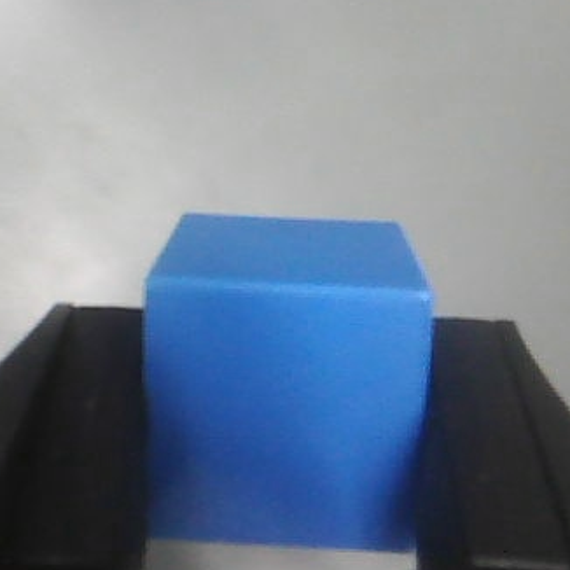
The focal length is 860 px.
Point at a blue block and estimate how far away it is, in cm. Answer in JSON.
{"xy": [289, 326], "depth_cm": 9.7}
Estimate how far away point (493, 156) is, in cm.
27.6
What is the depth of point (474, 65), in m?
0.282
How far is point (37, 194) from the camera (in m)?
0.242
